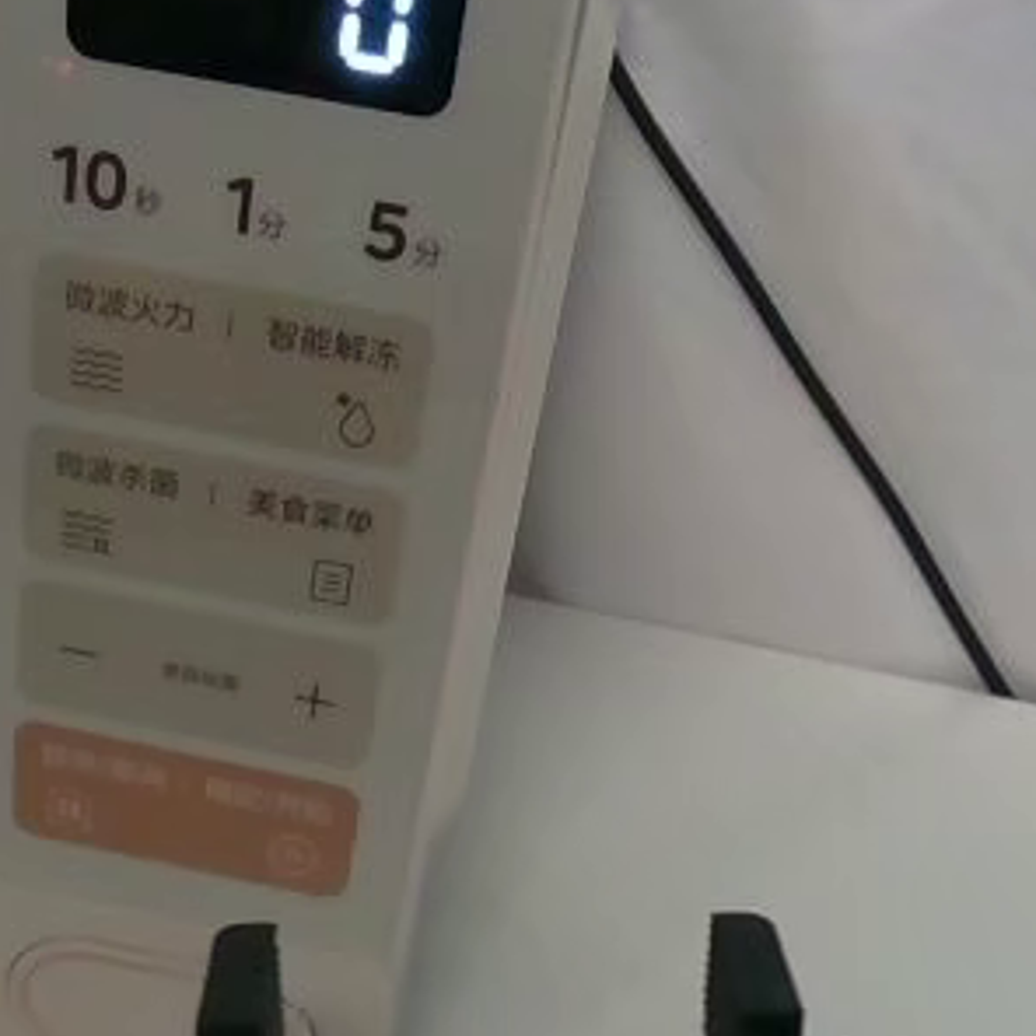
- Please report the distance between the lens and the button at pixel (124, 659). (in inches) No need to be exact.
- about 9 inches
